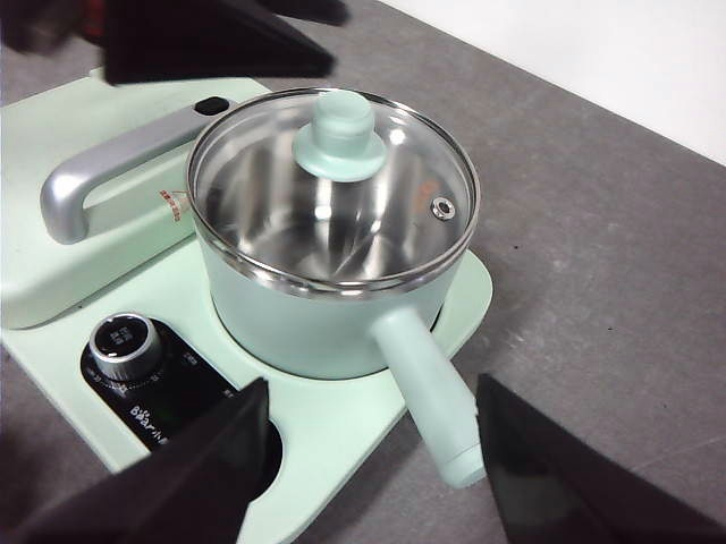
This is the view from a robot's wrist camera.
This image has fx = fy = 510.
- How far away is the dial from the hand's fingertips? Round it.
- 20 centimeters
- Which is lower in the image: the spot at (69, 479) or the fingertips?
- the spot at (69, 479)
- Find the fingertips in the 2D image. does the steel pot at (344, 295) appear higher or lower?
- higher
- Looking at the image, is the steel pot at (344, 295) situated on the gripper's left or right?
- left
